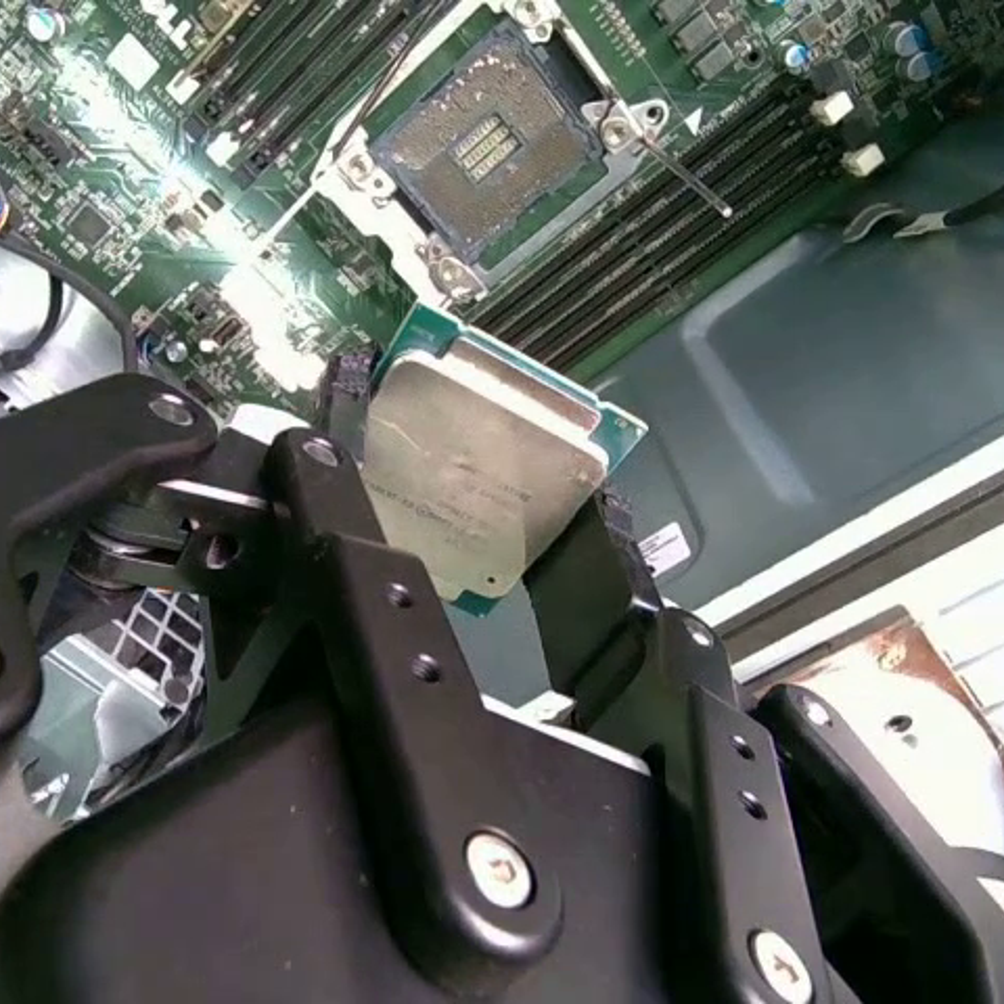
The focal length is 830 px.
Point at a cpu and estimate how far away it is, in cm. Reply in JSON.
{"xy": [486, 473], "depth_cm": 14.7}
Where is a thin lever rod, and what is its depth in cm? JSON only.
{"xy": [691, 183], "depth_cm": 27.2}
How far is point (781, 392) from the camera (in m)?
0.24
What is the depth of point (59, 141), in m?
0.28
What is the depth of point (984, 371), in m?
0.19
